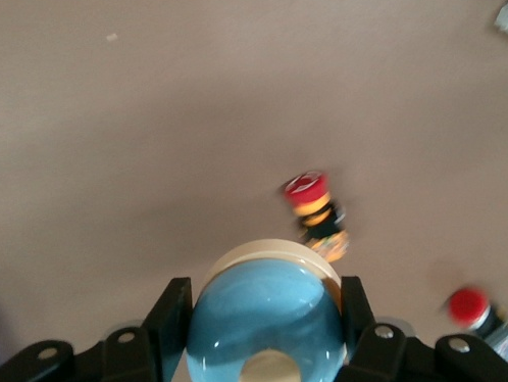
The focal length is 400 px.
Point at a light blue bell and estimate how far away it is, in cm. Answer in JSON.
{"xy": [264, 336], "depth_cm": 12.8}
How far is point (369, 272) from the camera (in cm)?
39.0
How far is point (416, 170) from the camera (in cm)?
36.9
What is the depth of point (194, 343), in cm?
13.6
